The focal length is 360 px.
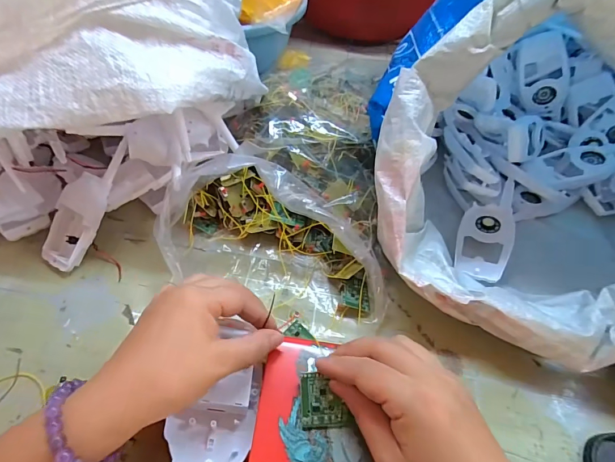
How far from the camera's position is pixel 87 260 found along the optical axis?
399mm

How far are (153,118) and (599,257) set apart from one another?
575 millimetres

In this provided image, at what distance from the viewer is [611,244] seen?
1.658 ft

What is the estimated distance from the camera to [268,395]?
252 millimetres

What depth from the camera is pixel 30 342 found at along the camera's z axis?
0.34 m

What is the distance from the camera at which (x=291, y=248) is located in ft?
1.41

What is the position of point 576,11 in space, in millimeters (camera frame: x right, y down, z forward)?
(205, -168, 290)

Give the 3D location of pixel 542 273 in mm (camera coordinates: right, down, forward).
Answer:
(286, 53, 460)

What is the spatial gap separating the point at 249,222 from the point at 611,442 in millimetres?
403

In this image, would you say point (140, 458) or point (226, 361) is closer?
point (226, 361)

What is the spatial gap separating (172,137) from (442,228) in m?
0.35

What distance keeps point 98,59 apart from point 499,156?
497 mm

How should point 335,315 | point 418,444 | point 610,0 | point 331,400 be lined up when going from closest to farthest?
point 418,444 → point 331,400 → point 610,0 → point 335,315

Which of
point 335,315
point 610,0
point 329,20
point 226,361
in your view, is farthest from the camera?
point 329,20

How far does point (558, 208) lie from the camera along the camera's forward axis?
512 millimetres

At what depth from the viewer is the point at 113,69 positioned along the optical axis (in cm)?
30.2

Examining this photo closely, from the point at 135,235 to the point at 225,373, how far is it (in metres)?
0.28

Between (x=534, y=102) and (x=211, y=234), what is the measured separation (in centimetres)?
51.0

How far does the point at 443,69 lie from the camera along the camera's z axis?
0.34m

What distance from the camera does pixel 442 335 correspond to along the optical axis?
1.294 ft

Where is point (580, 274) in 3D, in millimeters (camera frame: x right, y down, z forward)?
(335, 55, 467)

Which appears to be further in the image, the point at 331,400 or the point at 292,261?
the point at 292,261

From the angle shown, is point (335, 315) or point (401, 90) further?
point (335, 315)
